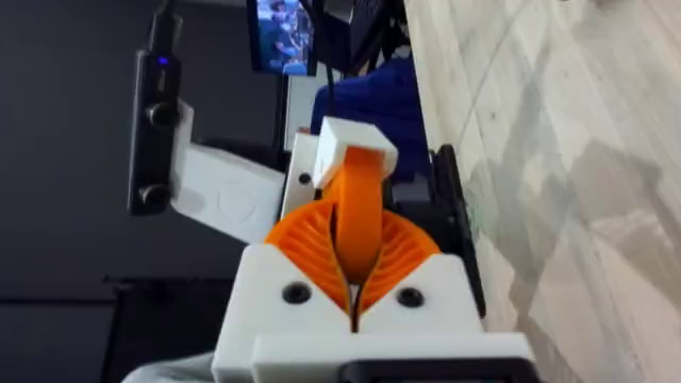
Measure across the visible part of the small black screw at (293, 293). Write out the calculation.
True size ≈ 1.0 cm
Opposite edges: (282, 293), (311, 293)
Size in the image = 311 − 282 = 29 px
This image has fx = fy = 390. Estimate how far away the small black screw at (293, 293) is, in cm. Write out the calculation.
Distance = focal length × true size ÷ size in the image = 390 × 1.0 ÷ 29 = 13.4 cm
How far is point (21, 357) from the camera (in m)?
1.933
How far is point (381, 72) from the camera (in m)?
1.545
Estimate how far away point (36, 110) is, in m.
2.521
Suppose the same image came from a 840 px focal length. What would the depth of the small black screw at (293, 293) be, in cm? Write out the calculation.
Distance = focal length × true size ÷ size in the image = 840 × 1.0 ÷ 29 = 29.0 cm
